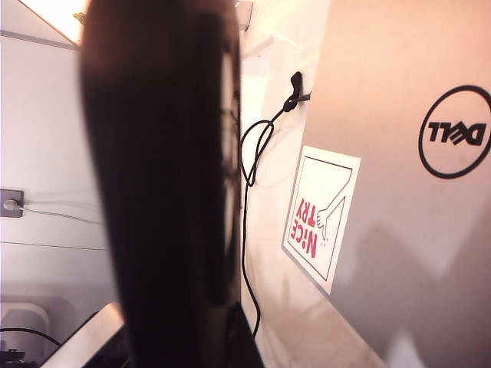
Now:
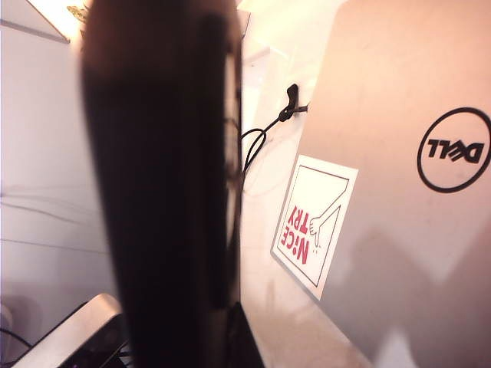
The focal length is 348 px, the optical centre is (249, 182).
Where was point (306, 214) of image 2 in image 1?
[313, 206]
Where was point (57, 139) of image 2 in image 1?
[76, 144]
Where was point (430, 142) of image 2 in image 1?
[430, 125]
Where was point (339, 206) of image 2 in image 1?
[344, 197]
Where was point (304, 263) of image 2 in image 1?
[313, 257]
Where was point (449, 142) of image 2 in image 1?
[450, 125]
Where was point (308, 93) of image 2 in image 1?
[311, 80]
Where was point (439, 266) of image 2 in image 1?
[444, 258]
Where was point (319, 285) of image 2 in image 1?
[328, 279]
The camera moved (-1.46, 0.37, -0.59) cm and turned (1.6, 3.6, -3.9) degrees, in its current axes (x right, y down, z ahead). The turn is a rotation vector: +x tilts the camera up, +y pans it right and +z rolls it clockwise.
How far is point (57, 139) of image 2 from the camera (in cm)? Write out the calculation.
Same point in image 1: (76, 144)
Lens distortion: small
Without the rotation = (76, 144) rotated by (-1.6, -3.6, 3.9) degrees = (51, 140)
Disparity in x = 51 - 57 = -6 px, too small to triangulate
Depth ~ 105.2 cm
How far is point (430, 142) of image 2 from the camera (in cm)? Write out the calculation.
Same point in image 1: (430, 125)
Lens distortion: small
Without the rotation = (430, 125) rotated by (-1.6, -3.6, 3.9) degrees = (405, 148)
Disparity in x = 405 - 430 = -25 px
Pixels from centre = 405 - 249 = 156 px
Depth = (focal length * move right - pixels from centre * move ahead) / disparity = (348 * (-1.46) - 156 * (-0.59)) / (-25) = (-508.08 - (-92.04)) / (-25) = -416.04 / (-25) = 16.6 cm
